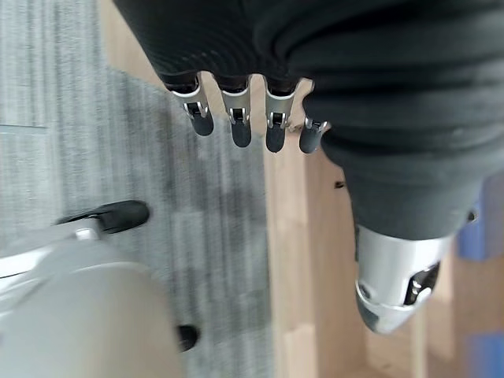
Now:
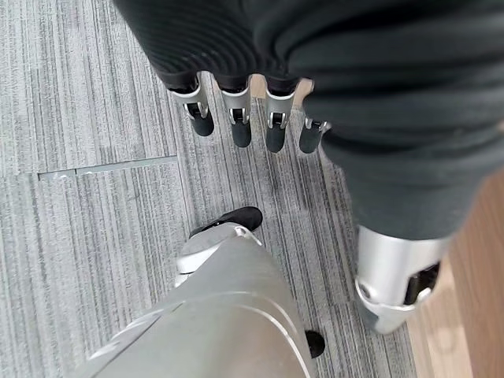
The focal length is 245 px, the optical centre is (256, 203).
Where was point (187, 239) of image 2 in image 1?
[49, 229]
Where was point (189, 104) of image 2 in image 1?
on the gripper
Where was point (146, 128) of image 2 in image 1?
[8, 87]
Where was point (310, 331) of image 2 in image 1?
[186, 326]
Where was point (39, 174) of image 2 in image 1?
out of view
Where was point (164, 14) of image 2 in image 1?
on the gripper
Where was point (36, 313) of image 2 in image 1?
out of view
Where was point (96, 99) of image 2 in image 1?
out of view
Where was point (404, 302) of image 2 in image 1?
on the gripper
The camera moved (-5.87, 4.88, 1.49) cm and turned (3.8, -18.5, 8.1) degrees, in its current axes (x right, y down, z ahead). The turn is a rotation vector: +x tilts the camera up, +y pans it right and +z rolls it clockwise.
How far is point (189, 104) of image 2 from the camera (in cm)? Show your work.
In image 1: it moves with the camera, so can't triangulate
Depth: about 13.7 cm
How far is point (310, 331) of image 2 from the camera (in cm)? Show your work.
In image 1: (186, 326)
Lens distortion: small
Corrected for the turn = (186, 326) rotated by (-3.8, 18.5, -8.1) degrees = (285, 347)
Shift in x = 285 - 310 = -25 px
Pixels from centre = 285 - 256 = 29 px
Depth = (focal length * move right - pixels from centre * move ahead) / shift = (245 * (-5.87) - 29 * 1.49) / (-25) = (-1438.15 - 43.21) / (-25) = -1481.36 / (-25) = 59.3 cm
